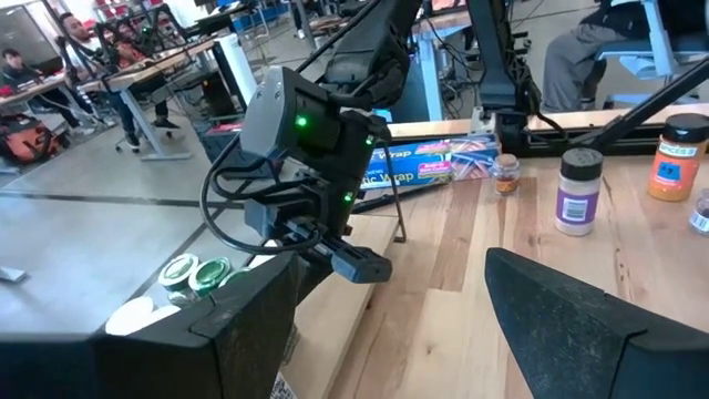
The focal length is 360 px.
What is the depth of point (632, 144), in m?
0.58
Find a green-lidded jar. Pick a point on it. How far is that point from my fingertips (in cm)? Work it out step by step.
Where the fingertips would meet: pixel (390, 264), depth ~ 11.0 cm
Green-lidded jar: pixel (213, 270), depth ~ 36.4 cm
Forward = object depth - fingertip depth = 36.4 - 11.0 = 25.4 cm
Right of the fingertips ~ -15.6 cm
Down from the fingertips ~ 5.1 cm
Distance = sqrt(forward**2 + right**2 + down**2) = sqrt(25.4**2 + (-15.6)**2 + 5.1**2) = 30.2 cm
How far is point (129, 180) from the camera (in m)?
3.30
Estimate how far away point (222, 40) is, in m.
3.06
